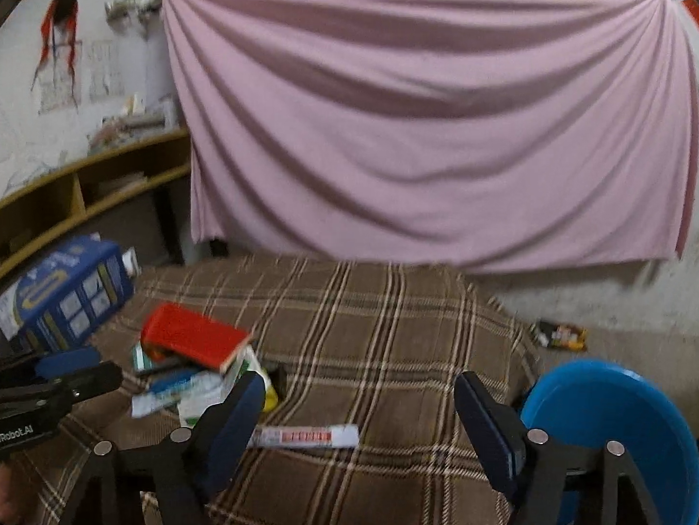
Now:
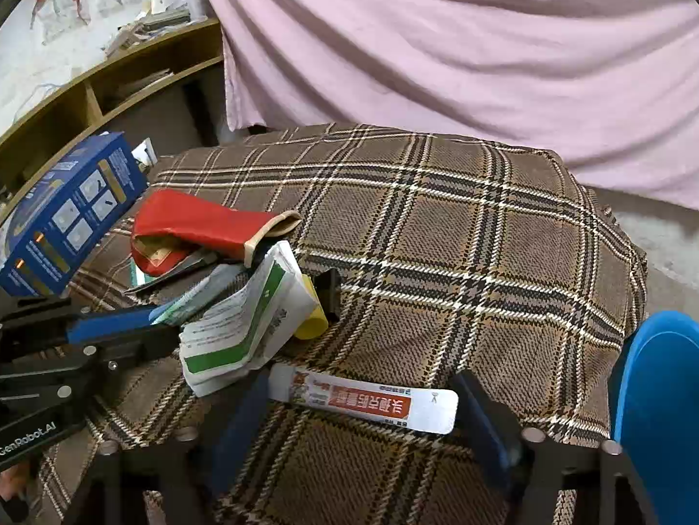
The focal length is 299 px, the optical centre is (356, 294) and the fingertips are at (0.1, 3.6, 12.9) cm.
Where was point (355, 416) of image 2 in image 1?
[297, 449]
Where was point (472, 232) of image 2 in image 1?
[373, 335]
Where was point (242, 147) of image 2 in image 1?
[211, 271]
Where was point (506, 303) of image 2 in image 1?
[397, 378]
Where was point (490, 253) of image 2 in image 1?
[384, 347]
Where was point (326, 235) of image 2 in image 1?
[275, 343]
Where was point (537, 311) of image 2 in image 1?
[420, 380]
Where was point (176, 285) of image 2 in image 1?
[169, 374]
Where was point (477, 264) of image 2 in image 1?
[375, 355]
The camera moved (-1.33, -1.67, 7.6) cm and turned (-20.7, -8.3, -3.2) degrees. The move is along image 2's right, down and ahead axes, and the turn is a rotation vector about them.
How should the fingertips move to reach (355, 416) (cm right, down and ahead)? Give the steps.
Same point in image 1: (297, 449)
Lens distortion: too large to triangulate
Estimated depth ≈ 10.6 cm
Right of the camera ≈ 0.0 cm
Down from the camera ≈ 4.6 cm
Offset = (right, down, depth) − fingertips = (0.0, 4.6, 10.6) − (0.1, 3.6, 12.9) = (-0.1, 1.0, -2.3) cm
Between the fingers? yes
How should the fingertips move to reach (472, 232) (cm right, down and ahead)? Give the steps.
Same point in image 1: (373, 335)
Lens distortion: too large to triangulate
Estimated depth ≈ 14.4 cm
Right of the camera ≈ 6.0 cm
Down from the camera ≈ -3.2 cm
Offset = (right, down, depth) − fingertips = (6.0, -3.2, 14.4) − (0.1, 3.6, 12.9) = (5.9, -6.8, 1.5) cm
Between the fingers? no
